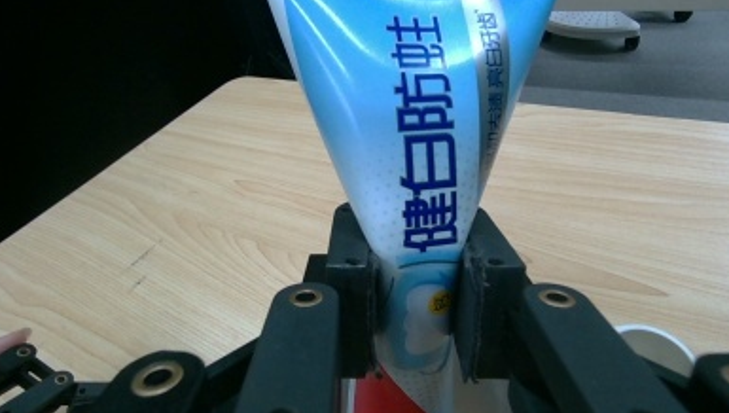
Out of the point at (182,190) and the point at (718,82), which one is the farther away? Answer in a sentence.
The point at (718,82) is deeper.
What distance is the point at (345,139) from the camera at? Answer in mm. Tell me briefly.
76 millimeters from the camera.
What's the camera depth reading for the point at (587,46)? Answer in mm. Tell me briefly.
1706 millimeters.
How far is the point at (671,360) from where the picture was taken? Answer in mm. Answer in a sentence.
It's about 190 millimeters away.
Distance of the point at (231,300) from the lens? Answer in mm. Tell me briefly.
Around 269 millimeters.
